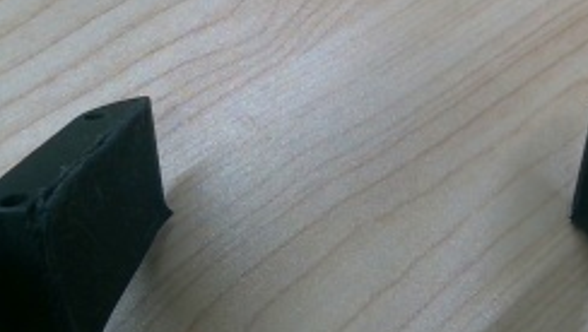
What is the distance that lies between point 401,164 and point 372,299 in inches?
1.08

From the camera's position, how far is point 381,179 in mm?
105

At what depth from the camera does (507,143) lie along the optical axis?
0.348 feet

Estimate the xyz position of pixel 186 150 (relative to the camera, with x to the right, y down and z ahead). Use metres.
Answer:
(-0.022, -0.003, 0.110)

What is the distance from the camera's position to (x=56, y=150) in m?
0.07

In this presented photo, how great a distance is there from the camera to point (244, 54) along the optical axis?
0.12 meters

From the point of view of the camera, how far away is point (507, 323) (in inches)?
3.67

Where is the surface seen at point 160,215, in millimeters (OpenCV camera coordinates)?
(-25, 9, 103)

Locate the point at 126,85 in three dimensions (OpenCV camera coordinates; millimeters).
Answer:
(-36, -18, 116)

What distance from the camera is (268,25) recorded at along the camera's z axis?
12.0cm

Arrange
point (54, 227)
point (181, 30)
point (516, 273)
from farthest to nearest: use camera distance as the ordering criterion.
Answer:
point (181, 30), point (516, 273), point (54, 227)

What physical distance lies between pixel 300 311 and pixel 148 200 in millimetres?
34

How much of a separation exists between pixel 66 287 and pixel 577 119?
0.329 ft

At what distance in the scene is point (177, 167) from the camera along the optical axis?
0.356 feet

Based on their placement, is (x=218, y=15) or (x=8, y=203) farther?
(x=218, y=15)

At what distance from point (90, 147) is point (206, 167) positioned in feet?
0.11

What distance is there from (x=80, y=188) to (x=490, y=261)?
72mm

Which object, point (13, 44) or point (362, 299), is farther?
point (13, 44)

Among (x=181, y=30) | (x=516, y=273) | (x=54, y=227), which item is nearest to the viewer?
(x=54, y=227)

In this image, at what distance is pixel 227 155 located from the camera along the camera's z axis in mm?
109

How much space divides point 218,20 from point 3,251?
0.07m

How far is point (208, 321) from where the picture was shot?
9.7 cm

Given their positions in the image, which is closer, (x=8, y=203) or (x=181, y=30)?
(x=8, y=203)
